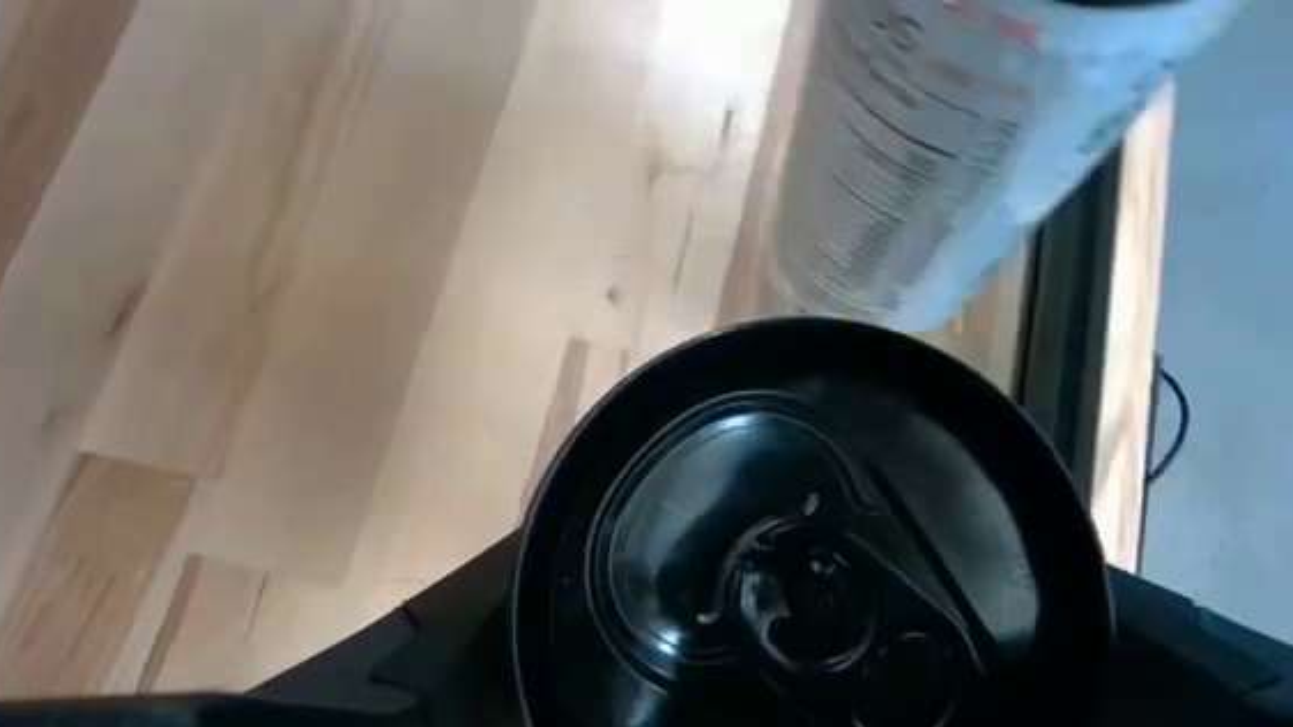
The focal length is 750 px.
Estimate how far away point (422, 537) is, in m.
0.22
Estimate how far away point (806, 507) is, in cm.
7.0
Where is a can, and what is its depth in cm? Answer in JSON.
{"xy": [972, 95], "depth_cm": 10.1}
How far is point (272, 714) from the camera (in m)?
0.04
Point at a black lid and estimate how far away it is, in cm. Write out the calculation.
Position in the image: (813, 624)
Edges: (518, 571), (1100, 571)
Size in pixels = 1100 − 518 = 582 px
True size ≈ 5.3 cm
Depth = focal length × true size ÷ size in pixels = 750 × 5.3 ÷ 582 = 6.8 cm
